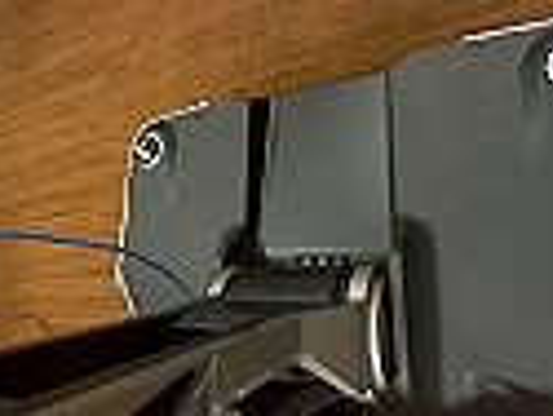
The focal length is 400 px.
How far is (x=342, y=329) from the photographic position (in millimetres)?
315

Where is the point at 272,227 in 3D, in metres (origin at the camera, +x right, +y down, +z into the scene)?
(-0.006, 0.027, 0.539)

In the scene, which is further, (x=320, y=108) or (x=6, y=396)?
(x=320, y=108)

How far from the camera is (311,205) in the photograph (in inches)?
20.46

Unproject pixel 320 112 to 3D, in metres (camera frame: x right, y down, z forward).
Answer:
(0.061, -0.132, 0.553)

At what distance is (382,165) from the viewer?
1.578 feet

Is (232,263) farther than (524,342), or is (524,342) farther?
(232,263)

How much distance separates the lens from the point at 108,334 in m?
0.26

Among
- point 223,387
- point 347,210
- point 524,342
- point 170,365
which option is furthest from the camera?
point 347,210

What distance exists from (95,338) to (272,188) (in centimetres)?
33.8

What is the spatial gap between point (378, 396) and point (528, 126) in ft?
0.96

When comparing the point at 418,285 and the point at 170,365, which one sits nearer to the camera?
the point at 170,365

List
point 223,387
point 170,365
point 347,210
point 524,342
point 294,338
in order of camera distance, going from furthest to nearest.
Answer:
point 347,210
point 524,342
point 294,338
point 223,387
point 170,365

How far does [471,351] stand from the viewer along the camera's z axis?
0.37 metres

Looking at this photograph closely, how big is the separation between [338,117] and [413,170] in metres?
0.15

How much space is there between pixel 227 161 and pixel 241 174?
1.24 inches

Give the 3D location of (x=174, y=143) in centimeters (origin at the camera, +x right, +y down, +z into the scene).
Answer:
(-15.3, -9.7, 60.9)

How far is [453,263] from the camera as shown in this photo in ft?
1.28

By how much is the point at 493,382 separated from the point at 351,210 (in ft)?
0.84

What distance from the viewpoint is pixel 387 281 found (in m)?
0.37

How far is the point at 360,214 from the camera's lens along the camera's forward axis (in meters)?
0.48

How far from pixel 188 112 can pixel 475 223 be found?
0.42 m

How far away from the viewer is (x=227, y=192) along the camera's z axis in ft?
1.79
